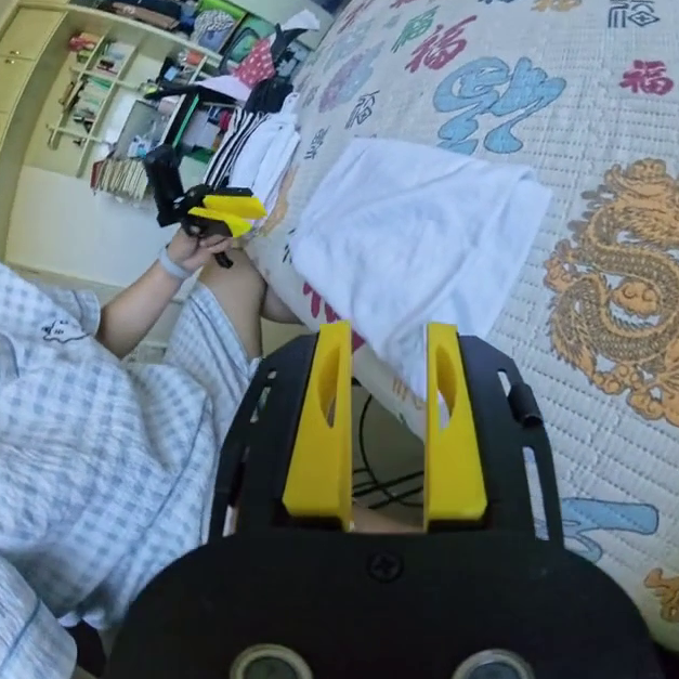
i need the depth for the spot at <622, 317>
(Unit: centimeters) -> 12.3 cm
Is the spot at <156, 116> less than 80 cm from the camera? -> no
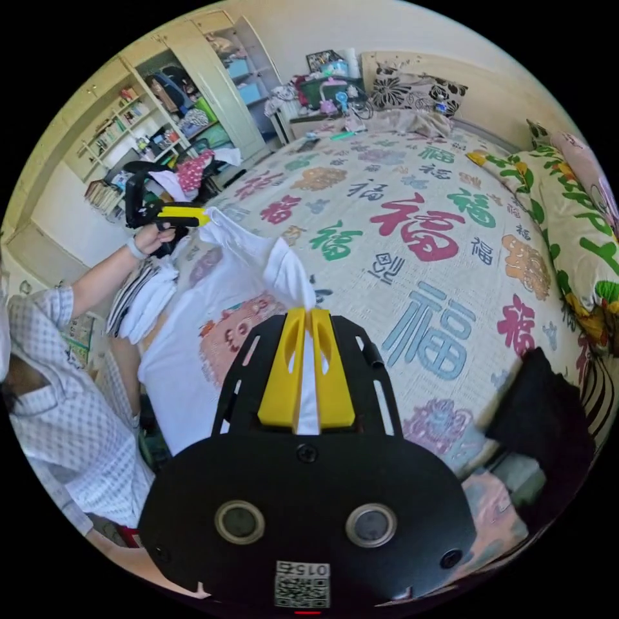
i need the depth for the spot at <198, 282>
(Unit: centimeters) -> 46.8 cm
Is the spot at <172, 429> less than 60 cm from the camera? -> yes
